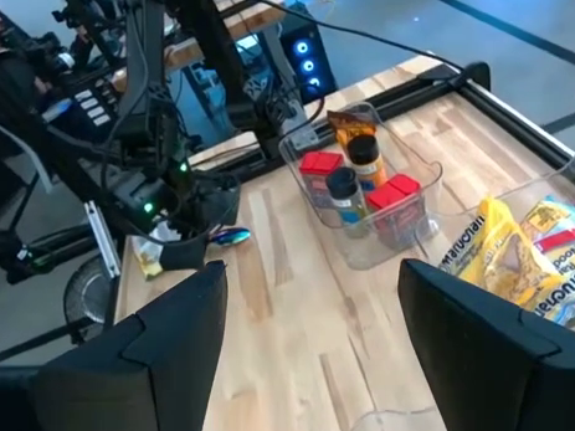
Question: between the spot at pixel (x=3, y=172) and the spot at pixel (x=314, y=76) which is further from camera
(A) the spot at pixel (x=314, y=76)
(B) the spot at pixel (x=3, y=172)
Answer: B

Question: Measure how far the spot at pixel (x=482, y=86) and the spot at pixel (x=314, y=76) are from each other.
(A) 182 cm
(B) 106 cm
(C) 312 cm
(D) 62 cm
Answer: A

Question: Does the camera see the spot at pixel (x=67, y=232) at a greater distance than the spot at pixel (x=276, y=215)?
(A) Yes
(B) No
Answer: A

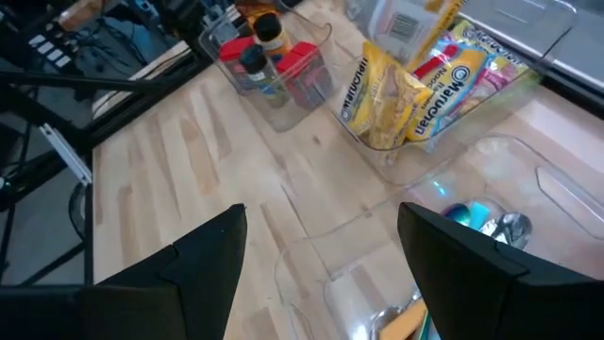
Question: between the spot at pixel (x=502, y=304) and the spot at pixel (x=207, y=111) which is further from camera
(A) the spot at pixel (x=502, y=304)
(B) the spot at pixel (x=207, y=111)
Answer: B

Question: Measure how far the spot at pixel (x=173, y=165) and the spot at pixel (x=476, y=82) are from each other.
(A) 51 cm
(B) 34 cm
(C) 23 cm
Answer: A

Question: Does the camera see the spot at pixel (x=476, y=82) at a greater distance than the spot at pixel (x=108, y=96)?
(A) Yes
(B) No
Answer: B

